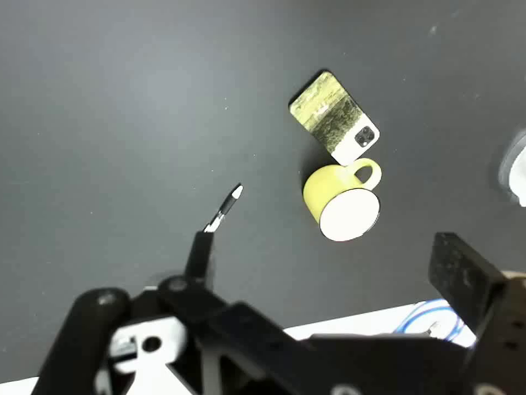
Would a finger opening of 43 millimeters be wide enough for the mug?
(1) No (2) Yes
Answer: 1
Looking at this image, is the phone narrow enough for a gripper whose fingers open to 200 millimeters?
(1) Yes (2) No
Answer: 1
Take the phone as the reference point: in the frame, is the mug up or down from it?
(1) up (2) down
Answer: 2
